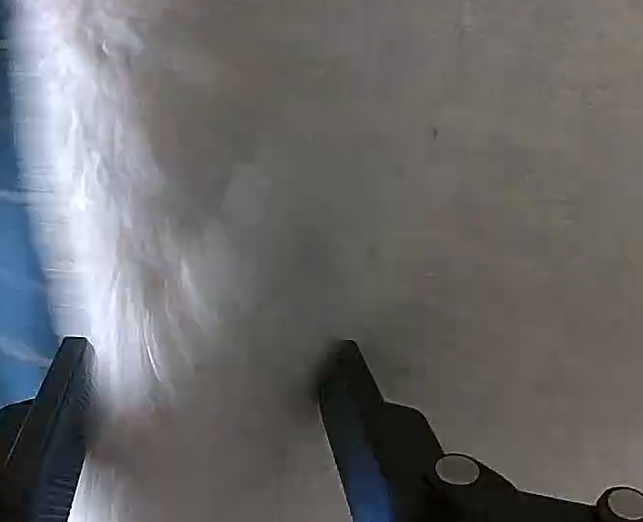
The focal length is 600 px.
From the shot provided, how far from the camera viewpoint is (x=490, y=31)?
120 millimetres

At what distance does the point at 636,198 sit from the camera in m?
0.121

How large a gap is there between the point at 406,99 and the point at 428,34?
15mm

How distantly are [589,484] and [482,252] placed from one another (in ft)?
0.206

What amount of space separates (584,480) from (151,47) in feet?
0.475

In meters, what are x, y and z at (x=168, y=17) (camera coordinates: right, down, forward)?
(-0.034, -0.056, 0.126)

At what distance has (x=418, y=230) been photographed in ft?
0.433

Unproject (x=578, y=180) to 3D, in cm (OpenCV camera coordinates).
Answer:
(5.8, -1.6, 12.3)

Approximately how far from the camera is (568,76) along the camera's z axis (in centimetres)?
12.0

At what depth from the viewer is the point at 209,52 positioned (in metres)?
0.127

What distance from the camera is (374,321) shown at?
0.442ft

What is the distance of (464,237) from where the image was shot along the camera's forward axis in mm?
130

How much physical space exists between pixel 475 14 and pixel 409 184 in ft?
0.133

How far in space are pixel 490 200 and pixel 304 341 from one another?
53 mm

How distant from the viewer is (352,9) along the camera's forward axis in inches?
4.86

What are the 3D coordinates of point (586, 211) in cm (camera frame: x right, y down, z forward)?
(6.0, -0.9, 12.4)

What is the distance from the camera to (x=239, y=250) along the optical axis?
0.441ft
